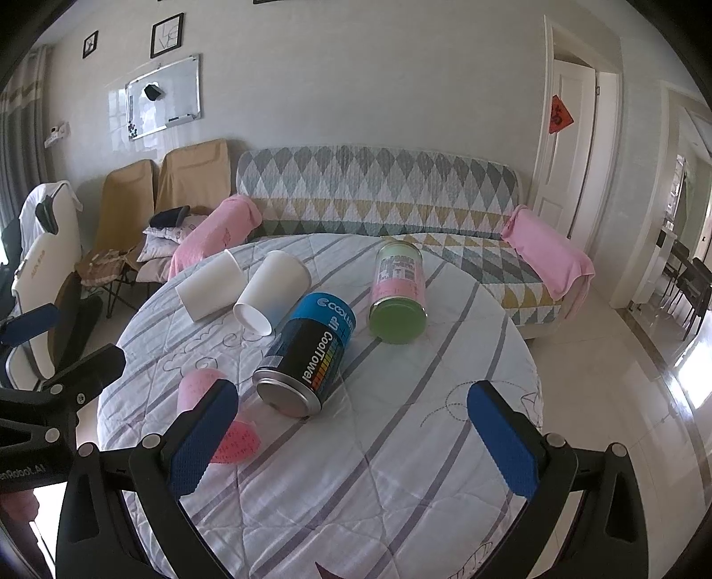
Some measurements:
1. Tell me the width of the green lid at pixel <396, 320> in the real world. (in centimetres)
6.1 cm.
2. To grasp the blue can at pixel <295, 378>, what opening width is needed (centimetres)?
6.1 cm.
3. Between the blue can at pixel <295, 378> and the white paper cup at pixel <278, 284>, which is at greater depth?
The white paper cup.
